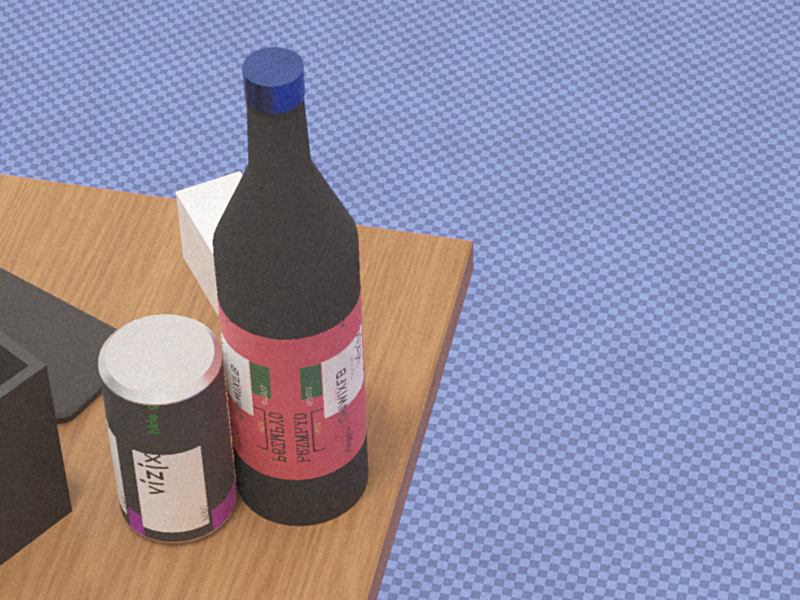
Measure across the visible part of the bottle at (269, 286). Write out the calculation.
True size ≈ 7.4 cm
Endpoints: (217, 289), (360, 283)
Size in pixels = √((360 - 217)² + (289 - 283)²) = 143 px
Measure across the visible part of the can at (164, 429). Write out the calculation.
True size ≈ 6.5 cm
Endpoints: (109, 438), (228, 419)
Size in pixels = √((228 - 109)² + (438 - 419)²) = 121 px
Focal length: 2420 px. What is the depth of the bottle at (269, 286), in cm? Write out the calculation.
Depth = focal length · true size / size in pixels = 2420 · 7.4 / 143 = 125.2 cm
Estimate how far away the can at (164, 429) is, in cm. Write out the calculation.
Depth = focal length · true size / size in pixels = 2420 · 6.5 / 121 = 130.0 cm
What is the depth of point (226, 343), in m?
1.280
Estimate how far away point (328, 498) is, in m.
1.343
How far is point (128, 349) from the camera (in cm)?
128.5
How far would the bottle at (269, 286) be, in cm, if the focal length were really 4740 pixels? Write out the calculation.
Depth = focal length · true size / size in pixels = 4740 · 7.4 / 143 = 245.3 cm
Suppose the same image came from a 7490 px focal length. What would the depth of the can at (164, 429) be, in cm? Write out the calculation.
Depth = focal length · true size / size in pixels = 7490 · 6.5 / 121 = 402.4 cm
